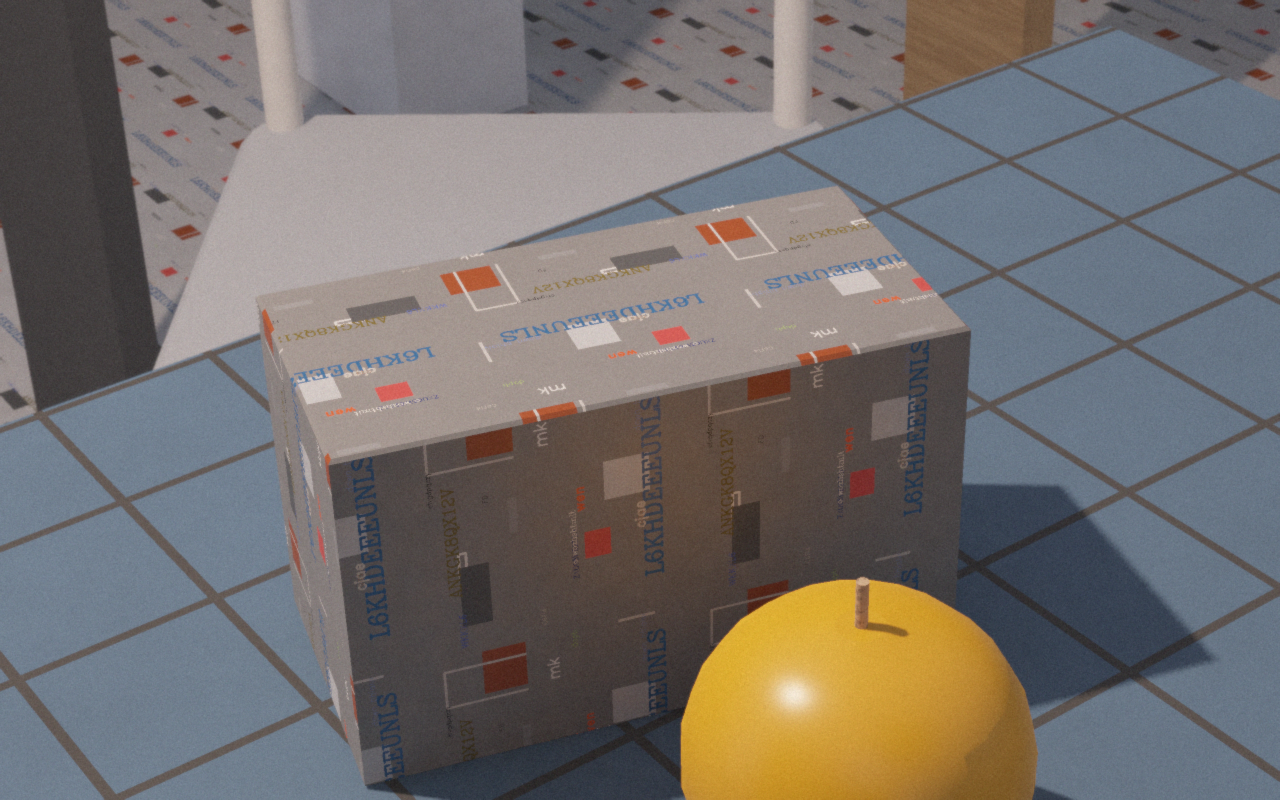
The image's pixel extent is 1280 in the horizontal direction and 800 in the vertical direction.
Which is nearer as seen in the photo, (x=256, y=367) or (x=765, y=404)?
(x=765, y=404)

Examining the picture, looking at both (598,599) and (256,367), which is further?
(256,367)

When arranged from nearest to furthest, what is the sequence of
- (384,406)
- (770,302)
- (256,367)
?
(384,406) → (770,302) → (256,367)

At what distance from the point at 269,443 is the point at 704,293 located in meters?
0.16

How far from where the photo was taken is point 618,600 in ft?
1.65

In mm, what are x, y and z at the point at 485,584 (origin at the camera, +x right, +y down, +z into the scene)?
(-31, 38, 488)

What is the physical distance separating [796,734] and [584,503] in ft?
0.25

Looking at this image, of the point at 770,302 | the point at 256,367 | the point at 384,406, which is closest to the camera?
the point at 384,406

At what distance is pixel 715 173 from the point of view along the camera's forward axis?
73.8 centimetres

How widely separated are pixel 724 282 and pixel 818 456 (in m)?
0.04

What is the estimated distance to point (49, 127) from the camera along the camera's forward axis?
73.78 inches

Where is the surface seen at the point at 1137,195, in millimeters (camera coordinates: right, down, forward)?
(149, -61, 719)

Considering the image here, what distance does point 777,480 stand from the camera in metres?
0.50

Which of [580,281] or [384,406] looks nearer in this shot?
[384,406]

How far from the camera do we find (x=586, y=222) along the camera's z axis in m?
0.71

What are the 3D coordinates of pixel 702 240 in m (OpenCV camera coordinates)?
(0.014, -0.035, 0.530)

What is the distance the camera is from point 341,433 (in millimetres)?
468

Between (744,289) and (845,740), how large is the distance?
118mm

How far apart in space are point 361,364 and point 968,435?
187 mm

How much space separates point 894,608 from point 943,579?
81mm

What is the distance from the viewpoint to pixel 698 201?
72.3cm

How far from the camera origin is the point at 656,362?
48.8 cm

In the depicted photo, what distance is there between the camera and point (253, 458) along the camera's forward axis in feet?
2.01
